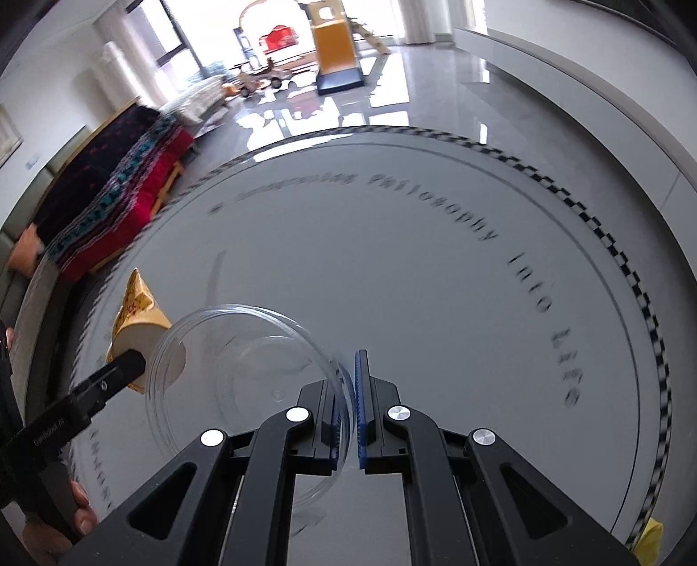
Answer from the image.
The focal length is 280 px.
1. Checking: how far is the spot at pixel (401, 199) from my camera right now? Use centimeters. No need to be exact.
26
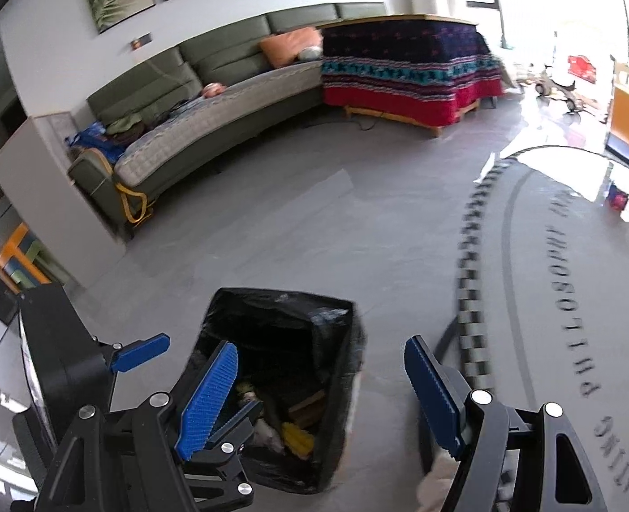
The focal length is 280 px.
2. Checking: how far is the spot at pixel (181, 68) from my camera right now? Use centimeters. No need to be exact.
148
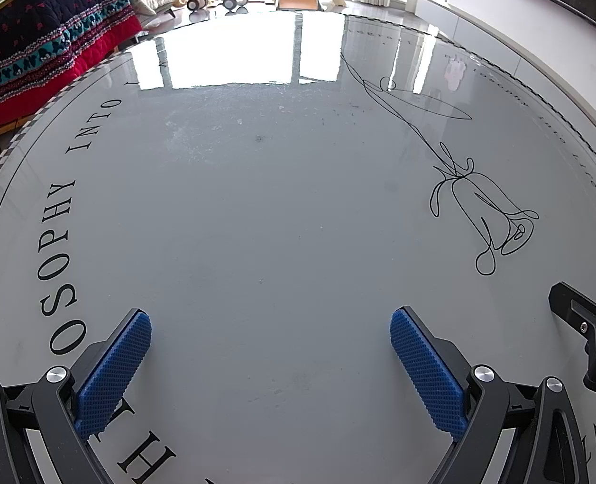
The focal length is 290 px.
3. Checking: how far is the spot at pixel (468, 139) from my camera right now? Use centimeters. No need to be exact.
20
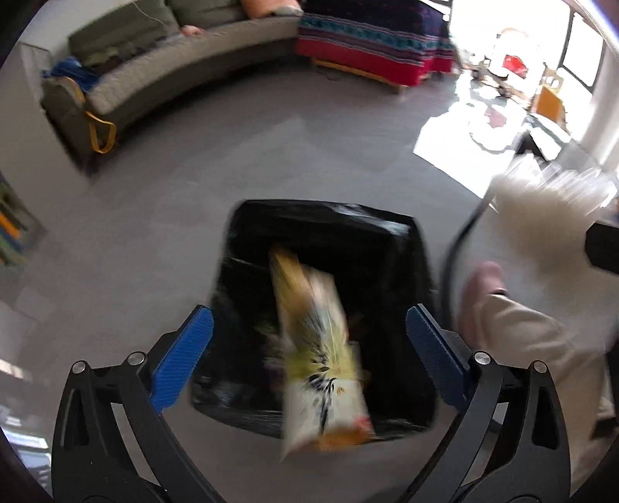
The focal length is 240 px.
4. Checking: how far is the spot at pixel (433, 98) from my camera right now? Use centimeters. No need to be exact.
123
